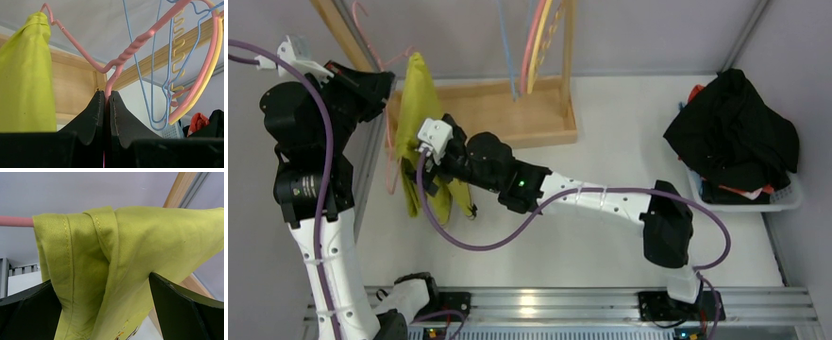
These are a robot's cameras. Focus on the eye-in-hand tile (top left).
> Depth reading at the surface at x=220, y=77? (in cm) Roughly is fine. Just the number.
103
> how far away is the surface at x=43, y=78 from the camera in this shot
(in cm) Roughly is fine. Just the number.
25
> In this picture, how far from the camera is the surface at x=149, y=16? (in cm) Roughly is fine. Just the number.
72
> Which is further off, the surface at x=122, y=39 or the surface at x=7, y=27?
surface at x=122, y=39
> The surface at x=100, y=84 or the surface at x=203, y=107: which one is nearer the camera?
surface at x=100, y=84
